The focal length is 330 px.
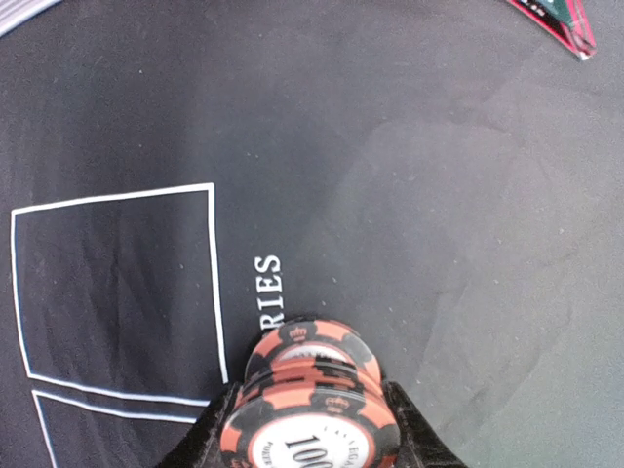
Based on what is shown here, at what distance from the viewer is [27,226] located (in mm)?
100

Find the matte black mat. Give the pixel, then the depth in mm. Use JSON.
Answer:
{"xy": [439, 194], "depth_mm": 96}

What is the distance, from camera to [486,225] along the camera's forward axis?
0.095m

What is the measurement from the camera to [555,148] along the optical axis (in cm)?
9.5

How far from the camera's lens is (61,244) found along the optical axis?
3.90 inches

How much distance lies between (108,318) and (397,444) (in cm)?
9.7

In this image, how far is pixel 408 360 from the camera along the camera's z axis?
0.094m

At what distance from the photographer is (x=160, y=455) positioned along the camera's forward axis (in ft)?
0.311

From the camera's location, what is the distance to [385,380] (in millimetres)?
92

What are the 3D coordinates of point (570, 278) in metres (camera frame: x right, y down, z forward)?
(0.093, 0.017, 0.093)

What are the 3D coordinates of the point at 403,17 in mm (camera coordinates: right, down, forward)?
(33, -75, 98)

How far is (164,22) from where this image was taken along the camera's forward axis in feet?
0.331

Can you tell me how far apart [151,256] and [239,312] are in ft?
0.109

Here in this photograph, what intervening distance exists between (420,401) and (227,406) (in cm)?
6.0

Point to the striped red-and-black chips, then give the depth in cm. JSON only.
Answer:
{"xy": [310, 390], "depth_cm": 5.6}

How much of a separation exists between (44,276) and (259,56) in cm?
11.4
